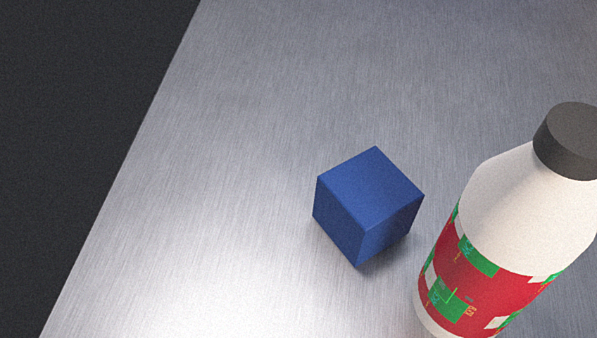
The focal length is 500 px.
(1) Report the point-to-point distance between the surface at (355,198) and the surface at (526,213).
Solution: 11.6 cm.
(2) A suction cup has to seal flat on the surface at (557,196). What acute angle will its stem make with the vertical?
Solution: 64°.
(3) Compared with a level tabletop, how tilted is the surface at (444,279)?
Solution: 90°.
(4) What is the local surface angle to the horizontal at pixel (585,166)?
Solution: 90°.
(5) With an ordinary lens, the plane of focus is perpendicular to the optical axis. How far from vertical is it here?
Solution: 52°.
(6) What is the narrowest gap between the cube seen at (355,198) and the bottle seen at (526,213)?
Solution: 2.6 cm.
